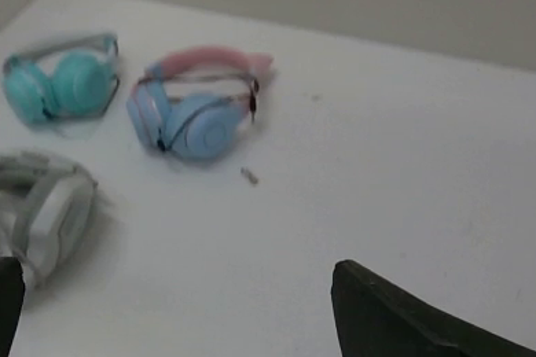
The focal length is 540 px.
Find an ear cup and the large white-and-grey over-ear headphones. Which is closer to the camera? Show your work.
Ear cup: at (83, 78), depth ≈ 74.1 cm
Large white-and-grey over-ear headphones: at (50, 188), depth ≈ 58.2 cm
Depths: 58.2 < 74.1
Closer: large white-and-grey over-ear headphones
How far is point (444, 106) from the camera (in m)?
0.720
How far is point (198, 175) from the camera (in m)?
0.700
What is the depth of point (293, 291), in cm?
58.3
